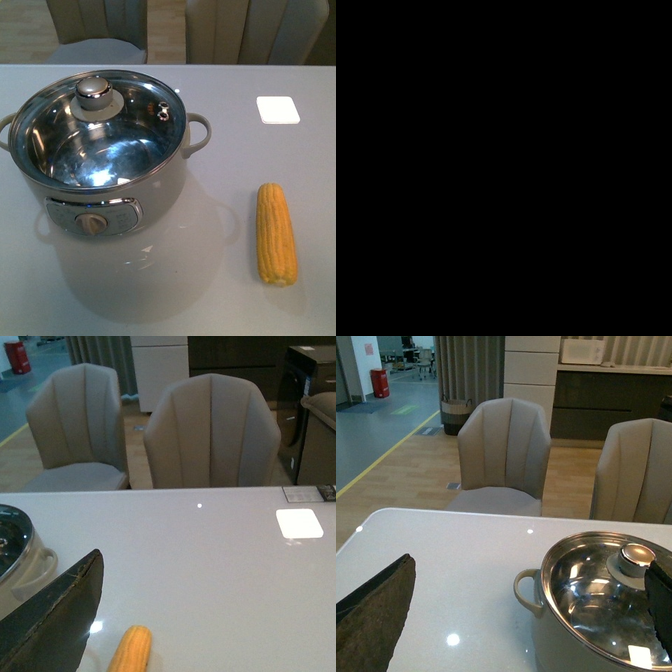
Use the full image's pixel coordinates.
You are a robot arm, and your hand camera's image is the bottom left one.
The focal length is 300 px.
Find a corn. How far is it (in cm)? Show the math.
Location: (130, 648)
Opposite edges: (117, 646), (149, 655)
Apparent size = √((149 − 117)² + (655 − 646)²) = 33 px
True size ≈ 4.3 cm
Depth = focal length × true size / apparent size = 300 × 4.3 / 33 = 39.1 cm
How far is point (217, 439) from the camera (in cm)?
107.9
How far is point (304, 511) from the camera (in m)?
0.729
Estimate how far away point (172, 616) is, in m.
0.482
